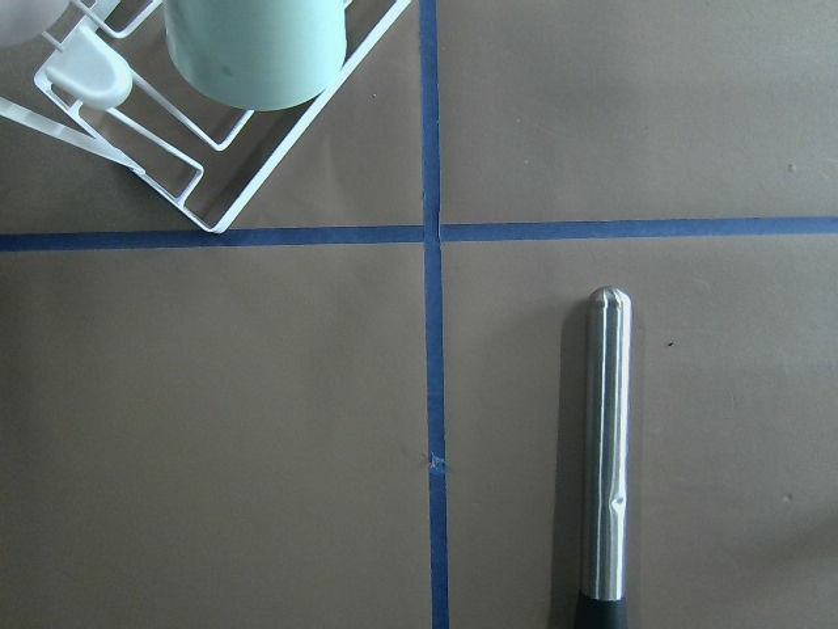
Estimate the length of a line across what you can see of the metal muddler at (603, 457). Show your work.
Physical size ≈ 2.2 cm
Edge pixels: (585, 457), (626, 458)
Size in the image = √((626 - 585)² + (458 - 457)²) = 41 px
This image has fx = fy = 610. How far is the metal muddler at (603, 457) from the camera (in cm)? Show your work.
Depth = focal length × physical size / size in the image = 610 × 2.2 / 41 = 32.7 cm
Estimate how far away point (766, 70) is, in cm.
34.2
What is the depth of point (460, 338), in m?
0.349
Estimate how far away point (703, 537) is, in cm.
35.6
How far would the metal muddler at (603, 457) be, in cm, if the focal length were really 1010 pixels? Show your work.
Depth = focal length × physical size / size in the image = 1010 × 2.2 / 41 = 54.2 cm
